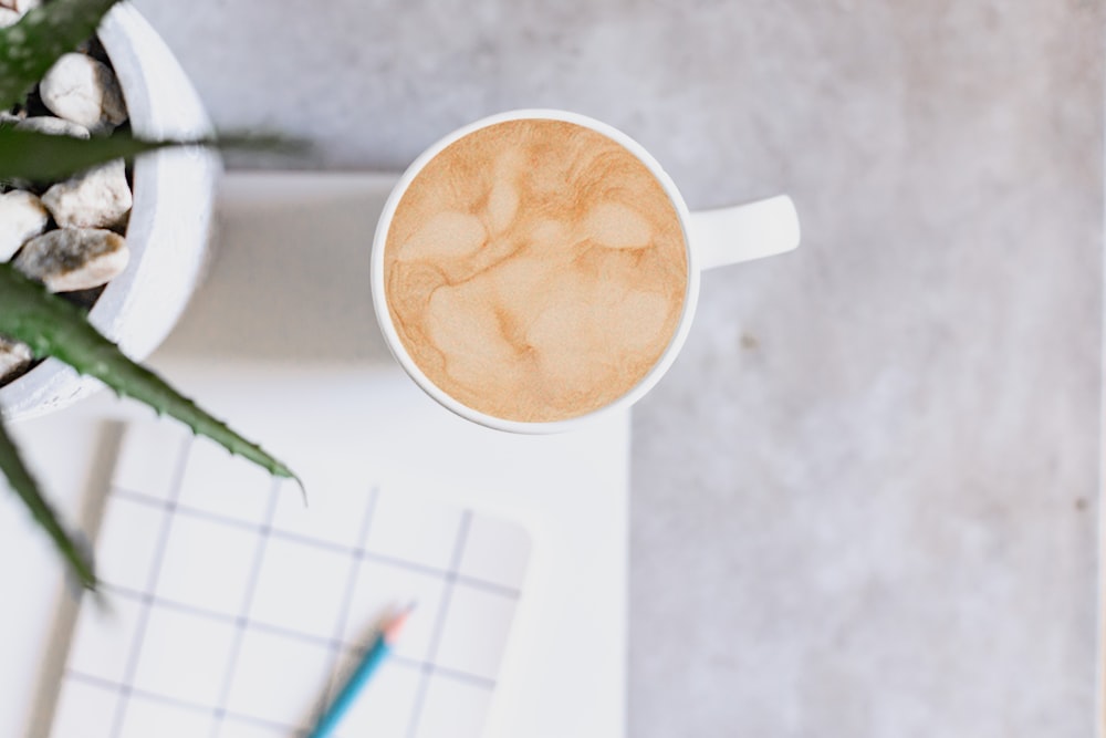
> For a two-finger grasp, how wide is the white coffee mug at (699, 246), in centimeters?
8.2 centimeters
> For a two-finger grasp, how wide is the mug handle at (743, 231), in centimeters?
1.5 centimeters
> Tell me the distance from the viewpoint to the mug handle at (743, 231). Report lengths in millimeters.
441 millimeters
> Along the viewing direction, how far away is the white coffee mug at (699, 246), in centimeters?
43.7 centimeters
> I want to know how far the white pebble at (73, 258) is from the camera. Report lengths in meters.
0.391 meters
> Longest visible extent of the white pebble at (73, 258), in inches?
1.1 inches
